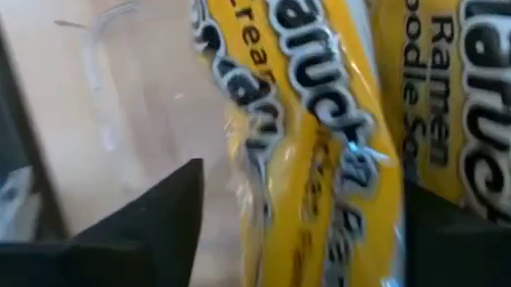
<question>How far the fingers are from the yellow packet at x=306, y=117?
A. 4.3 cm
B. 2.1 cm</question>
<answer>A. 4.3 cm</answer>
